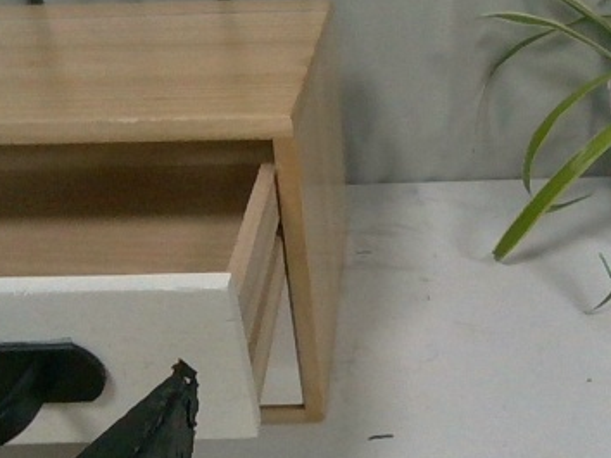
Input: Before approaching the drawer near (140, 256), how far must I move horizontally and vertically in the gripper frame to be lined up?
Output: It's 14.5 cm left and 13.1 cm down.
